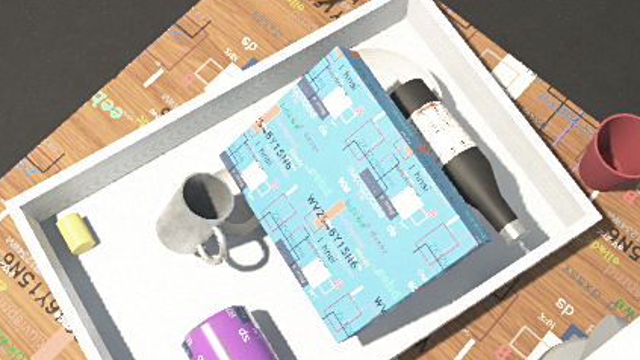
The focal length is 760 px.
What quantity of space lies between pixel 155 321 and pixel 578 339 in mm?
516

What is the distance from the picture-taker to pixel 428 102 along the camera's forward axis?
0.926m

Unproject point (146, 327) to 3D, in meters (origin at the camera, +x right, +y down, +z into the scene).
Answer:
(-0.215, 0.183, 0.938)

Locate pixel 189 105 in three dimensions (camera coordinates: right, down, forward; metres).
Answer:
(-0.164, -0.094, 0.961)

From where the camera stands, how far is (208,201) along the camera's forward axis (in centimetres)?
92.4

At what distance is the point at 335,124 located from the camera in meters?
0.860

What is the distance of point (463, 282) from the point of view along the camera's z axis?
38.03 inches

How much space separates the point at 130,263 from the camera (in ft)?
3.162

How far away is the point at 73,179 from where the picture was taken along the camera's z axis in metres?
0.933

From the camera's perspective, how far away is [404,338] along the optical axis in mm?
869

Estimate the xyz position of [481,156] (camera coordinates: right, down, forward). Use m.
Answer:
(0.190, -0.027, 0.897)

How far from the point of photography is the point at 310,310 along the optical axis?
0.949 metres

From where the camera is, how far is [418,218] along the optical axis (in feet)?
2.680
